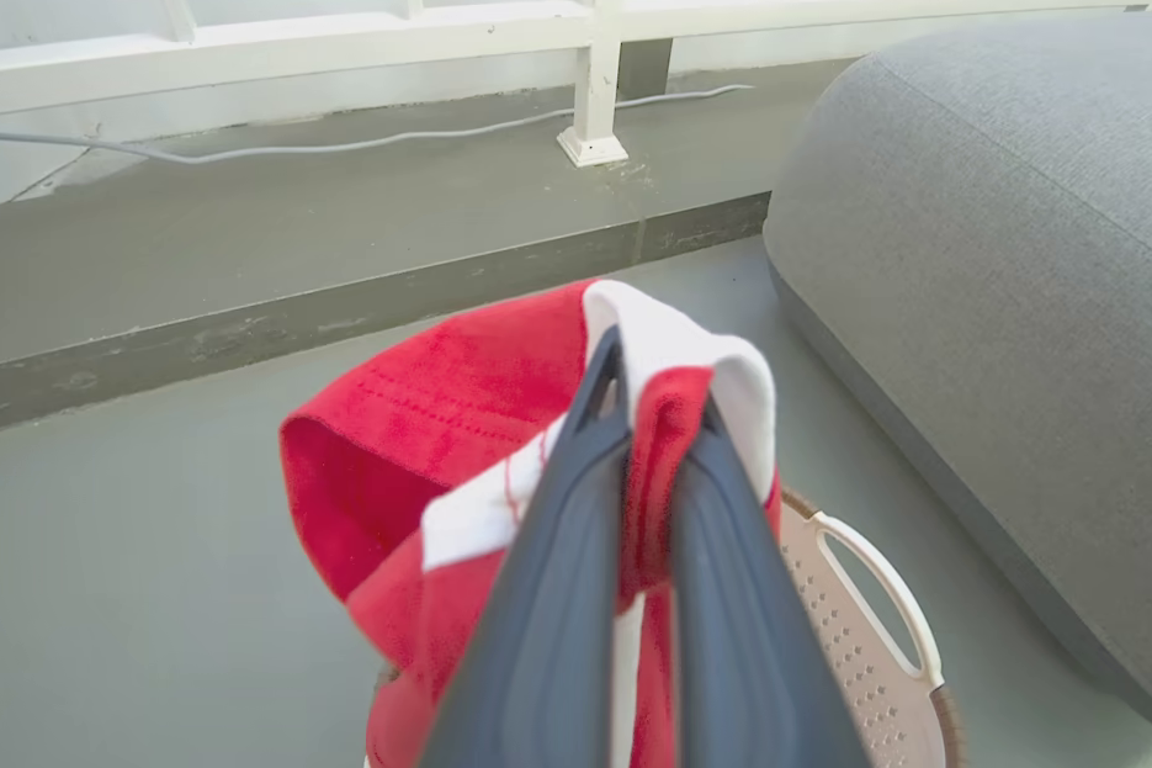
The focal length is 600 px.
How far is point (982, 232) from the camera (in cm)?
40.0
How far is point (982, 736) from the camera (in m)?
0.437
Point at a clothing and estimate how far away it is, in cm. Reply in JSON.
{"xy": [413, 428], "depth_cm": 13.1}
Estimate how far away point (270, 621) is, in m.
0.435
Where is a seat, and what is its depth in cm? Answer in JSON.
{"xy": [1127, 291], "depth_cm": 33.8}
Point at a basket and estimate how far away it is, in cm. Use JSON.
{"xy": [881, 650], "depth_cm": 35.6}
